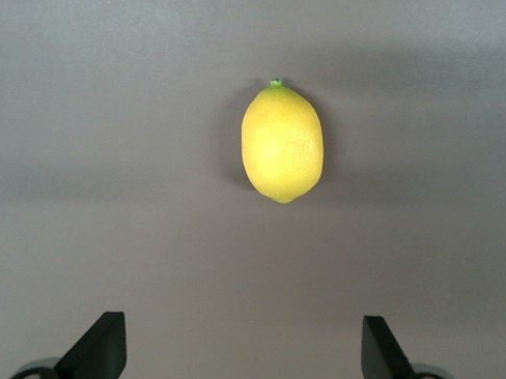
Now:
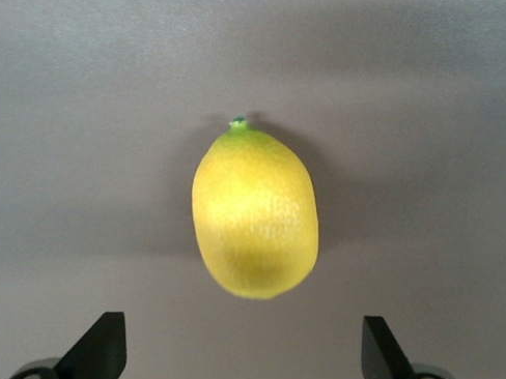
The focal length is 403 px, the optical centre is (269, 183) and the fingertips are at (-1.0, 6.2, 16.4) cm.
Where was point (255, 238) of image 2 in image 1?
[285, 151]
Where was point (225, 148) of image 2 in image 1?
[268, 95]
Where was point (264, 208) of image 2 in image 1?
[293, 133]
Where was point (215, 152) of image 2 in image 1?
[261, 98]
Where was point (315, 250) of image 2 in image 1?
[321, 167]
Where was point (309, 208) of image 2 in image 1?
[319, 138]
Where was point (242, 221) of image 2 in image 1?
[278, 139]
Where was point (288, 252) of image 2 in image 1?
[304, 163]
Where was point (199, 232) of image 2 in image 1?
[245, 149]
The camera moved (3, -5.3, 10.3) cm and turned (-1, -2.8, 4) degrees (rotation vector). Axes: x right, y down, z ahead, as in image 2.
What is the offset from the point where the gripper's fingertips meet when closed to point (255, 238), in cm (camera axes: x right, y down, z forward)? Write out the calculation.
Same point in image 1: (285, 151)
Lens distortion: small
Without the rotation = (285, 151) rotated by (1, 2.8, -4) degrees = (302, 142)
Shift in y = 142 - 238 = -96 px
Pixels from centre = 142 - 183 = -41 px
Depth = (focal length * move down - pixels from centre * move ahead) / shift = (403 * (-5.3) - (-41) * 10.3) / (-96) = (-2135.9 - (-422.3)) / (-96) = -1713.6 / (-96) = 17.8 cm
Right of the camera = (x - centre x) * depth / focal length = (255 - 269) * 17.8 / 403 = -0.6 cm
Down from the camera = (y - centre y) * depth / focal length = (238 - 183) * 17.8 / 403 = 2.4 cm
From the fingertips = (right, down, depth) - fingertips = (-0.6, 2.4, 17.8) - (-1.0, 6.2, 16.4) = (0.4, -3.8, 1.4) cm
Between the fingers? no
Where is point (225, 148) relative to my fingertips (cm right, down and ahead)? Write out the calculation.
Same point in image 1: (268, 95)
Lens distortion: small
Without the rotation = (268, 95) rotated by (1, 2.8, -4) degrees = (281, 87)
Shift in y = 87 - 148 = -61 px
Pixels from centre = 87 - 183 = -96 px
Depth = (focal length * move down - pixels from centre * move ahead) / shift = (403 * (-5.3) - (-96) * 10.3) / (-61) = (-2135.9 - (-988.8)) / (-61) = -1147.1 / (-61) = 18.8 cm
Right of the camera = (x - centre x) * depth / focal length = (225 - 269) * 18.8 / 403 = -2.1 cm
Down from the camera = (y - centre y) * depth / focal length = (148 - 183) * 18.8 / 403 = -1.6 cm
From the fingertips = (right, down, depth) - fingertips = (-2.1, -1.6, 18.8) - (-1.0, 6.2, 16.4) = (-1.1, -7.8, 2.4) cm
Between the fingers? no
